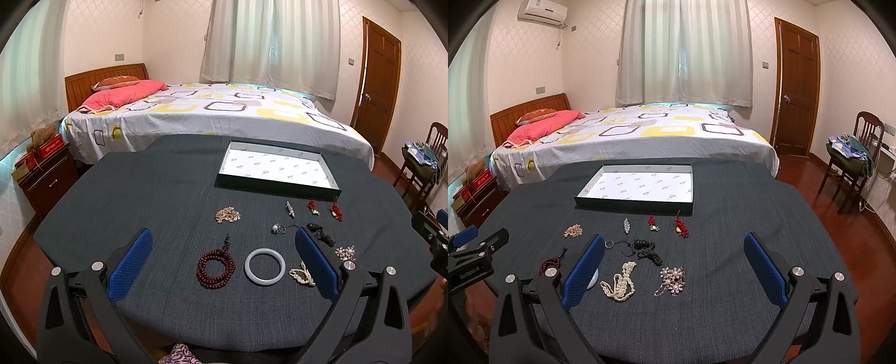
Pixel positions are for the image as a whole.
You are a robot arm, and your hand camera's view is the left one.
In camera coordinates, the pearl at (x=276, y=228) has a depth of 310 millimeters.
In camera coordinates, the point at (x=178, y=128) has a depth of 755 millimeters.
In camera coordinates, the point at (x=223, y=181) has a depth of 417 millimeters.
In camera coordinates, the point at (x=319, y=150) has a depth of 651 millimeters.
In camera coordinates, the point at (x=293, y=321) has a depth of 175 millimeters.
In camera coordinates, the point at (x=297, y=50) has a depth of 1392 millimeters.
